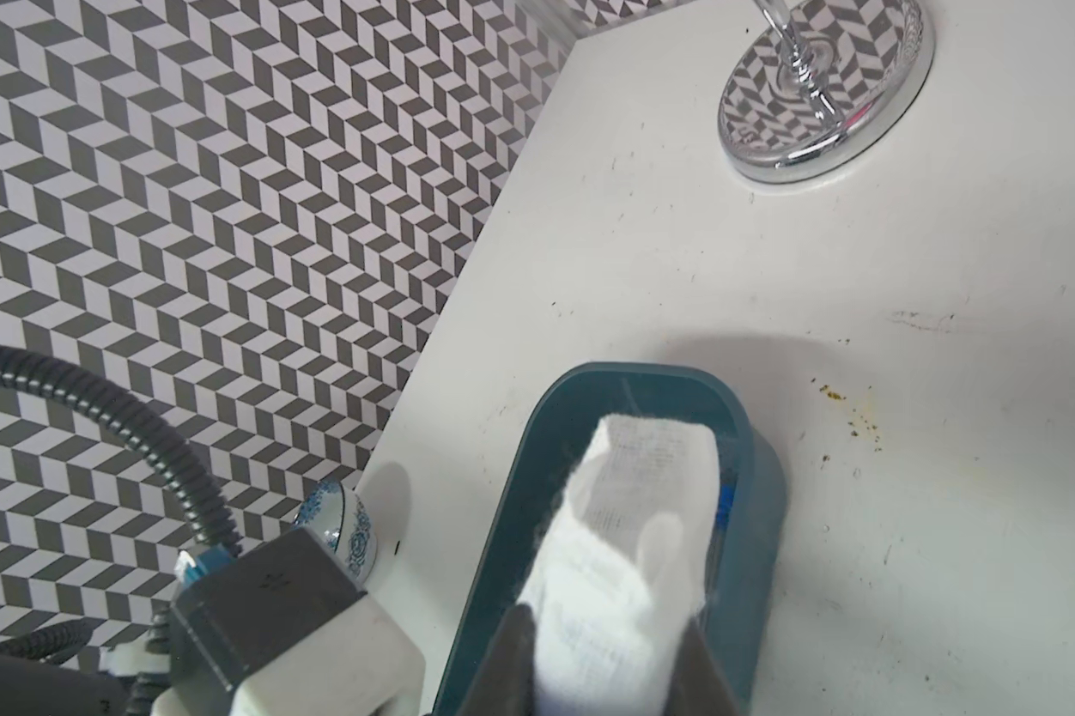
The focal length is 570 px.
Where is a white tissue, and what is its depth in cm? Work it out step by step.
Position in the image: (614, 587)
Opposite edges: (519, 596), (687, 620)
Size in pixels = sqrt((687 - 519)^2 + (620 - 596)^2) = 170 px
Physical size ≈ 2.3 cm
Depth = focal length * physical size / size in pixels = 570 * 2.3 / 170 = 7.7 cm
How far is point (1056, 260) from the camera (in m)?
0.263
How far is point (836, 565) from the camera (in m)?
0.270
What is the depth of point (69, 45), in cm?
47.4
